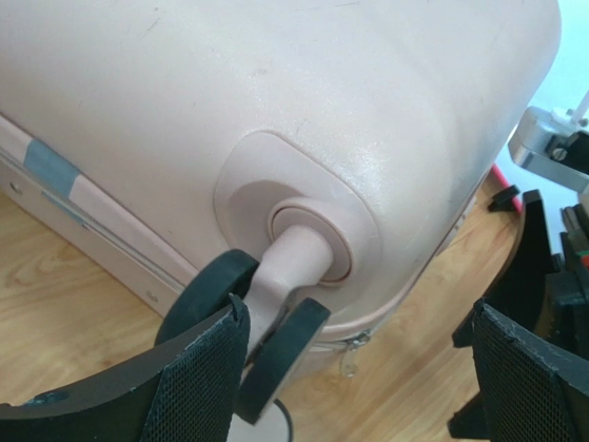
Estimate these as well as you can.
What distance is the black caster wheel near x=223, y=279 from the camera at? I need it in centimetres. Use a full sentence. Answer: Measured from the camera, the black caster wheel near x=223, y=279 is 16.7 centimeters away.
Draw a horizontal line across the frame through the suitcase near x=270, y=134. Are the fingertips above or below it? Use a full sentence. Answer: In the frame, the fingertips are below the suitcase near x=270, y=134.
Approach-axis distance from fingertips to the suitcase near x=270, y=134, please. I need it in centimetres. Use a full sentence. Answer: The axial distance from the jaws to the suitcase is 8.2 centimeters.
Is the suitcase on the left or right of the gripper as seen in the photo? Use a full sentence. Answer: From the hand's current position, the suitcase is to the left.
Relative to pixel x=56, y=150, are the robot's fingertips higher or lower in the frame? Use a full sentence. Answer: The robot's fingertips are lower in the frame.
